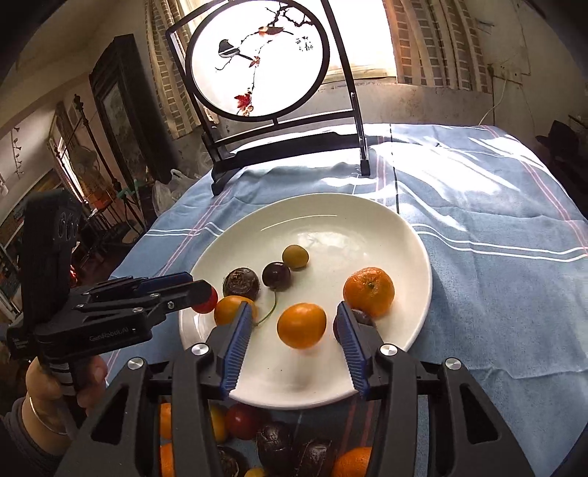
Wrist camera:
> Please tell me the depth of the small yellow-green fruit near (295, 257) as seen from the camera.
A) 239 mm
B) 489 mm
A
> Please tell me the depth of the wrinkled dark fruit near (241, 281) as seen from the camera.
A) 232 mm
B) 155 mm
A
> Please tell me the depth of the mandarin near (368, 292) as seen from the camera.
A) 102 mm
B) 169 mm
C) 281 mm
B
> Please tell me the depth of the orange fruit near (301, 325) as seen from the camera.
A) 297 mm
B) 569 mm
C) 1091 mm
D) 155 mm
D
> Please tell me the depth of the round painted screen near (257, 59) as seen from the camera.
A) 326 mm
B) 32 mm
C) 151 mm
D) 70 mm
A
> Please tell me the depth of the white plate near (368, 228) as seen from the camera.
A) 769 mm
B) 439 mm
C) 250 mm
C
